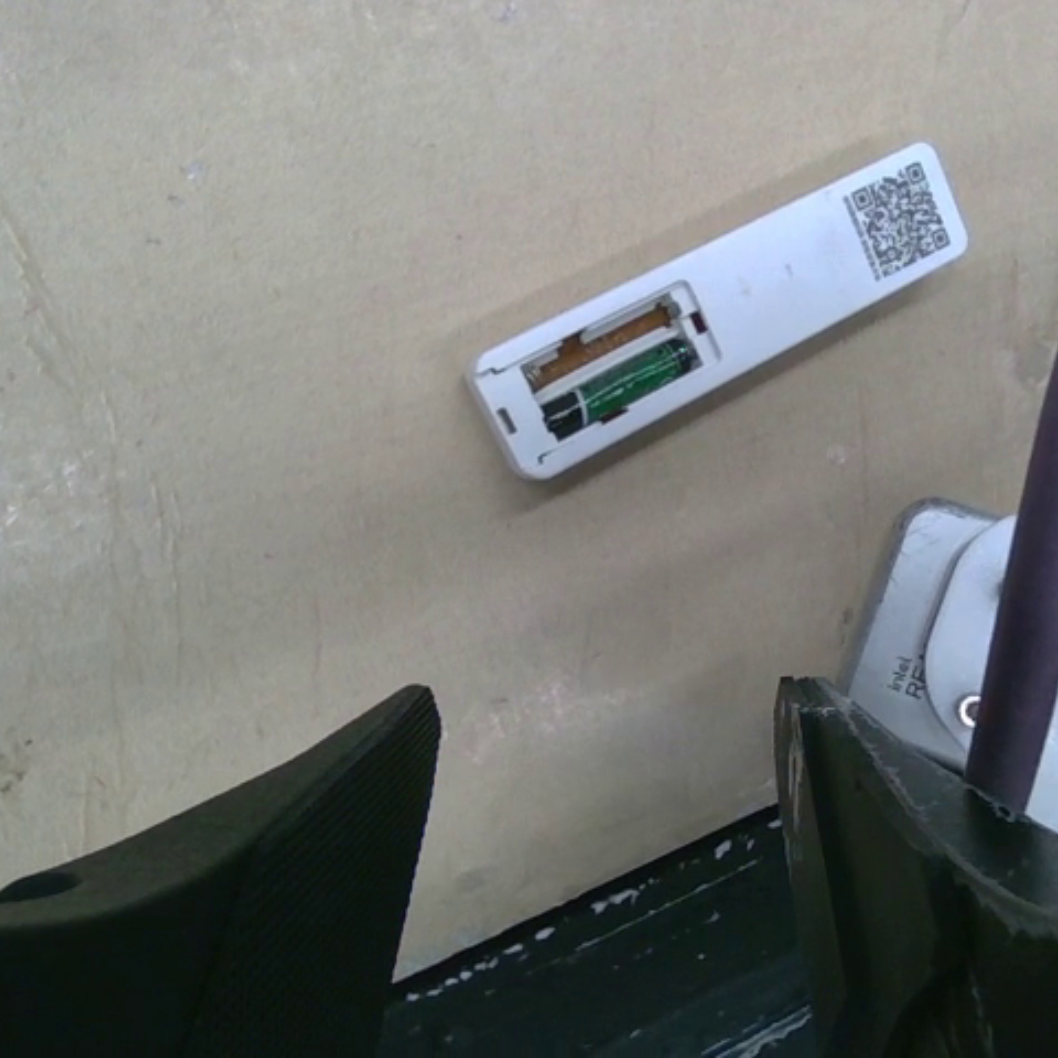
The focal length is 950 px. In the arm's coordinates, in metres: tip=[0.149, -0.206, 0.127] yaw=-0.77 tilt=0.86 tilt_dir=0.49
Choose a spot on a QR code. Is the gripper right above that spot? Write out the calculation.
QR code: at (898, 221)
Where the gripper would land: (492, 610)
Error right in the picture ≈ 0.111 m
Error up in the picture ≈ 0.110 m
Picture right, in the arm's axes = (cos(yaw), sin(yaw)) = (cos(-0.77), sin(-0.77)) = (0.718, -0.696)
Picture up, in the arm's axes = (-sin(yaw), cos(yaw)) = (0.696, 0.718)
Move = error right × picture right + error up × picture up = 0.111 × (0.718, -0.696) + 0.110 × (0.696, 0.718) = (0.156, 0.002) m
Target = tip + move = (0.149, -0.206) + (0.156, 0.002) = (0.305, -0.204) m
Length of the move = √(0.156² + 0.002²) = 0.156 m
Lined up (within 0.02 m)? 0.156 ≥ 0.02, so no
